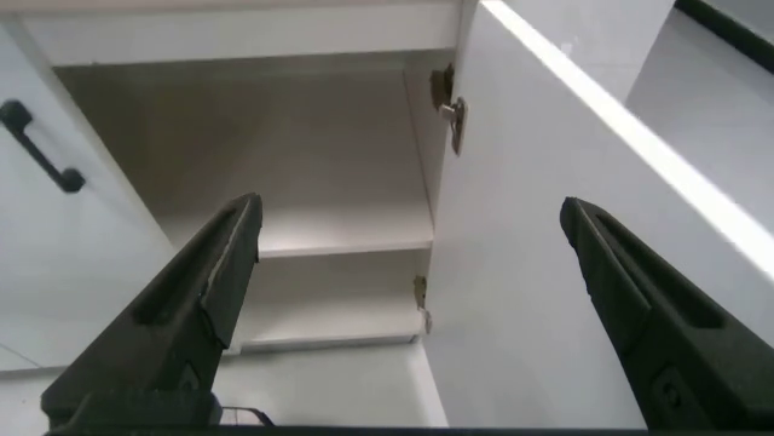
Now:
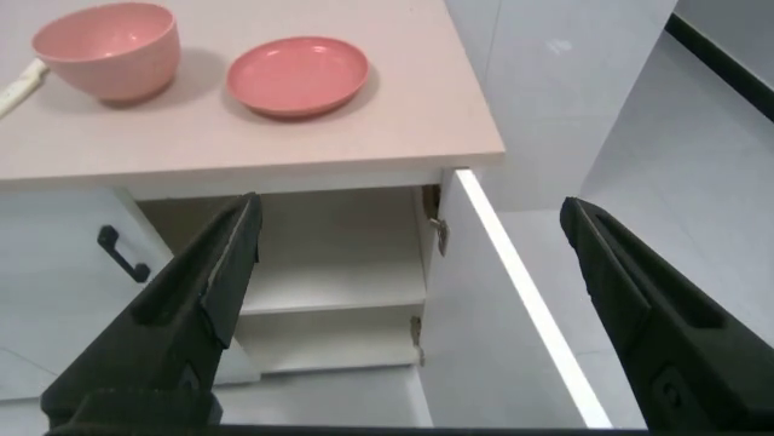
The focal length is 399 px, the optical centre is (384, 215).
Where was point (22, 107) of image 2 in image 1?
out of view
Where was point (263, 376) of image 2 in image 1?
[244, 348]
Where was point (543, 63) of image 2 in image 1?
out of view
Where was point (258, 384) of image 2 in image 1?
[239, 360]
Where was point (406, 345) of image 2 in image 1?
[409, 311]
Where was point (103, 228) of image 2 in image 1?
[8, 104]
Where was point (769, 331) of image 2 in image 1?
out of view
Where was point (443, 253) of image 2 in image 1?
[458, 151]
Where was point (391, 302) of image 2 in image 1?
[391, 245]
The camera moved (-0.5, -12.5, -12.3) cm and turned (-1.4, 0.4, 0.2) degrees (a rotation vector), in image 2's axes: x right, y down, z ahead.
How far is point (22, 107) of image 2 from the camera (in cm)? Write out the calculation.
In image 1: out of view, so can't triangulate
Depth ≈ 45.9 cm
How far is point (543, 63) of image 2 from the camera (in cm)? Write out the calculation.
In image 1: out of view, so can't triangulate
Depth ≈ 99.8 cm
